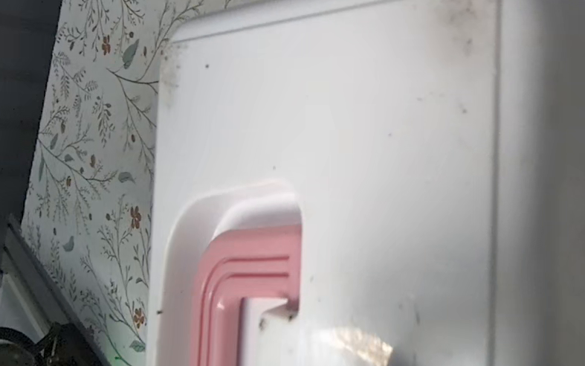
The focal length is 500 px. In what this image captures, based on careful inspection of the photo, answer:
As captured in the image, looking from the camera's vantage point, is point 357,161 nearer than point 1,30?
Yes

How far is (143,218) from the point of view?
18.58 inches

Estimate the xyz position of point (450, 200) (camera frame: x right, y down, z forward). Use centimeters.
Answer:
(3.0, 0.3, 9.2)

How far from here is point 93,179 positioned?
0.55m

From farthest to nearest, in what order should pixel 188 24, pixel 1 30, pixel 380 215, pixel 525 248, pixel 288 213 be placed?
pixel 1 30 > pixel 188 24 > pixel 288 213 > pixel 380 215 > pixel 525 248

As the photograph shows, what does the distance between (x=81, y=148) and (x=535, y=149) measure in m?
0.55

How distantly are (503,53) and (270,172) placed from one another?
68mm

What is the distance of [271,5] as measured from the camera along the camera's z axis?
0.13 metres

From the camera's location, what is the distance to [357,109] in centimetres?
10.9

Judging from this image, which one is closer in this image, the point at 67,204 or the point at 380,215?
the point at 380,215

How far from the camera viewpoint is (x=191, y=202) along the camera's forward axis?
0.535ft

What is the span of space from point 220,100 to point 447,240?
0.268 ft

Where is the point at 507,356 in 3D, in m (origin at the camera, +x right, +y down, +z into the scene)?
(0.038, 0.029, 0.084)

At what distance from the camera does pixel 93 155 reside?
547 mm

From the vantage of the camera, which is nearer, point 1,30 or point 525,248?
point 525,248

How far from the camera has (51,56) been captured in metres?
0.68

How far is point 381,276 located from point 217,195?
0.06m

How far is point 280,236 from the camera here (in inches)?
5.32

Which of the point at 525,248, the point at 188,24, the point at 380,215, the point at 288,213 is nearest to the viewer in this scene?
the point at 525,248

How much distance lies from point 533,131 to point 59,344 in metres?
0.56

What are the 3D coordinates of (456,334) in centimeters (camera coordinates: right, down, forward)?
(3.1, 2.6, 9.1)

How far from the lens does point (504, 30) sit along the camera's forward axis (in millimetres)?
83

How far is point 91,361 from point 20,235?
0.782 ft
